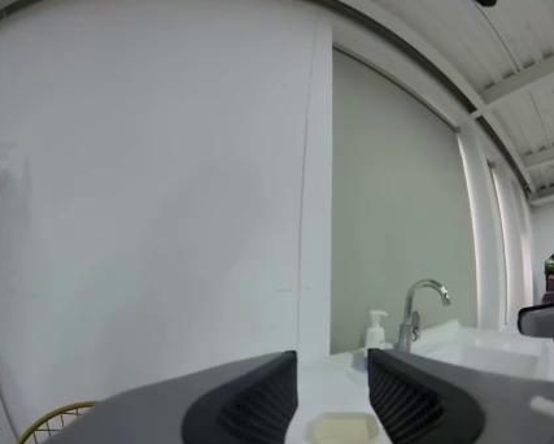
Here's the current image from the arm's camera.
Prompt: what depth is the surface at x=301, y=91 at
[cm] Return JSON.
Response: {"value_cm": 66.1}

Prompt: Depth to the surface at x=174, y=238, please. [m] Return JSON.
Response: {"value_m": 0.426}

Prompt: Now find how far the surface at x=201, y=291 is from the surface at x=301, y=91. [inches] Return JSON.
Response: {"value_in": 27.8}

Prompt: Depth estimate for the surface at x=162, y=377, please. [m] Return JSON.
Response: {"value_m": 0.330}

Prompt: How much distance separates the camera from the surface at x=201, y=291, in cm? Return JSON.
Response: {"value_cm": 41.0}

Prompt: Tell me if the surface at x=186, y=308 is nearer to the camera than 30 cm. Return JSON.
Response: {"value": false}

